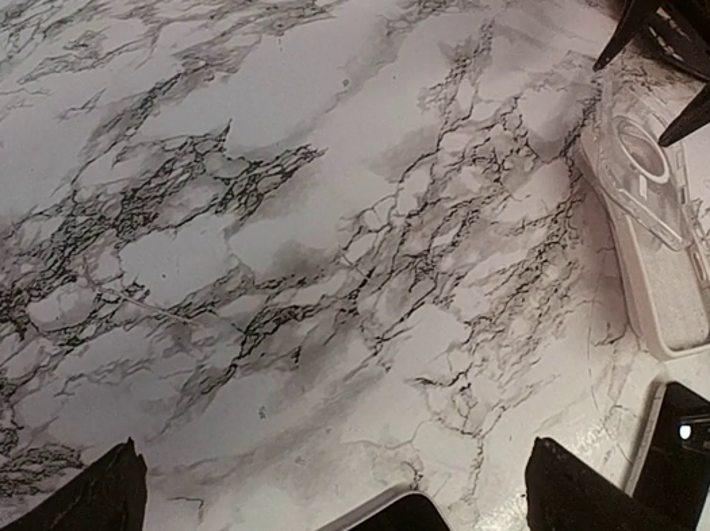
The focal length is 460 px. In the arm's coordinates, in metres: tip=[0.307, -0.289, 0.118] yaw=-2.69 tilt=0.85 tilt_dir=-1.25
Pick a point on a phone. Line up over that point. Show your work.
Phone: pixel (683, 431)
Going straight down, the gripper lands at: (303, 449)
Gap right in the image ≈ 0.225 m
Gap up in the image ≈ -0.019 m, after correcting for the viewing angle (in raw pixels, the point is above the landing spot)
Image right, in the arm's axes = (cos(yaw), sin(yaw)) = (cos(-2.69), sin(-2.69)) = (-0.900, -0.436)
Image up, in the arm's axes = (-sin(yaw), cos(yaw)) = (0.436, -0.900)
Move = gap right × image right + gap up × image up = 0.225 × (-0.900, -0.436) + (-0.019) × (0.436, -0.900) = (-0.211, -0.081) m
Goal = tip + move = (0.307, -0.289) + (-0.211, -0.081) = (0.096, -0.370) m
Distance to move = √((-0.211)² + (-0.081)²) = 0.226 m
Lined up before the move (within 0.02 m)? 0.226 ≥ 0.02, so no
